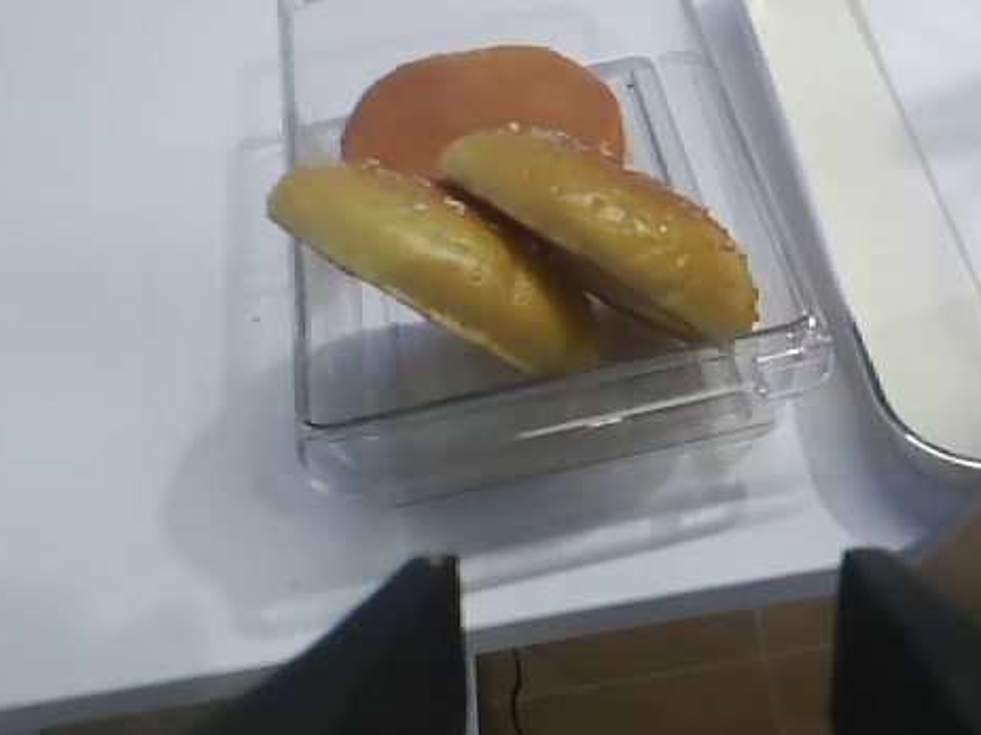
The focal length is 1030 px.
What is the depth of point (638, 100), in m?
0.41
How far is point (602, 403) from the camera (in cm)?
27.9
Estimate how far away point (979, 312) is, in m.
0.34
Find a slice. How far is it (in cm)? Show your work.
Pixel: (390, 229)
Opposite edges: (292, 171), (597, 347)
Apparent size = sqrt((597 - 292)**2 + (347 - 171)**2) = 352 px
Physical size ~ 8.6 cm
Distance from the camera = focal length * physical size / apparent size = 1030 * 8.6 / 352 = 25.2 cm
